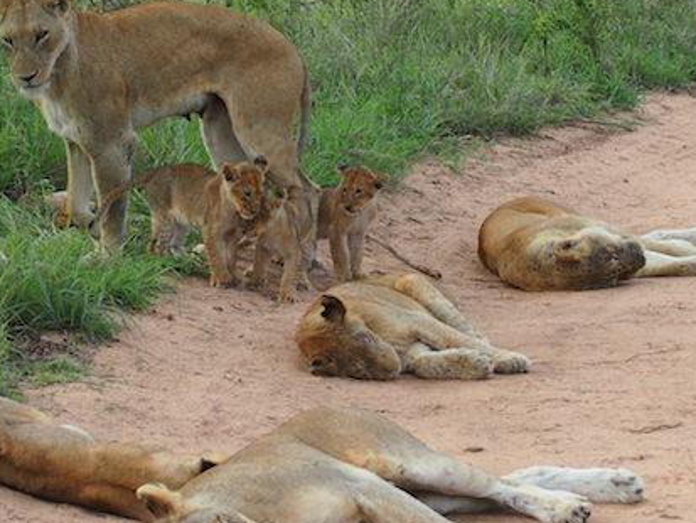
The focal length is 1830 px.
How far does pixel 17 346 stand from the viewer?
719 centimetres

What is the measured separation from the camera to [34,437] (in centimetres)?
577

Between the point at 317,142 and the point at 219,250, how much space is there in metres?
2.37

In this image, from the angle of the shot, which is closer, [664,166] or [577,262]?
[577,262]

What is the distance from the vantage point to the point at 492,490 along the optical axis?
5634mm

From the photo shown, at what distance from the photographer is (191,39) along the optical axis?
9.18 m

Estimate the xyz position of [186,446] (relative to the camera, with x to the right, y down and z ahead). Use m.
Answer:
(-0.58, 0.66, 6.54)

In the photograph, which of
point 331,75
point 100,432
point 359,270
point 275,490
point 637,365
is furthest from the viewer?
point 331,75

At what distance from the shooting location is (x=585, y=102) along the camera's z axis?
13708 mm

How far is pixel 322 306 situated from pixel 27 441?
1.93 m

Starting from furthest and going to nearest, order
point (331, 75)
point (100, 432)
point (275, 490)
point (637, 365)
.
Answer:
point (331, 75) > point (637, 365) > point (100, 432) > point (275, 490)

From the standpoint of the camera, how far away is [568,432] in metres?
6.75

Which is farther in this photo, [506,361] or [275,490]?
[506,361]

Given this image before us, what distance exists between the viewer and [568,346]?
8247 millimetres

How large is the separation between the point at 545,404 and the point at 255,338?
153 centimetres

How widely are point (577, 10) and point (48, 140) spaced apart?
637 cm

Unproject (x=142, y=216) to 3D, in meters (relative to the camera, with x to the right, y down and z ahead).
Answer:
(-1.09, -0.24, 9.66)

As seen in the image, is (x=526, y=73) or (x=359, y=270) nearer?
(x=359, y=270)

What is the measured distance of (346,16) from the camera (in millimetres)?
13908

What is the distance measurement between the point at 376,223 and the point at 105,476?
5063mm

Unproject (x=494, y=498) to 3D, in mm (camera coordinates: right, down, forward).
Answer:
(448, 724, 5650)

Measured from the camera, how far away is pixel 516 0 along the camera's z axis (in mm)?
15707

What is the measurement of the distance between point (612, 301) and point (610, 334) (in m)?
0.79
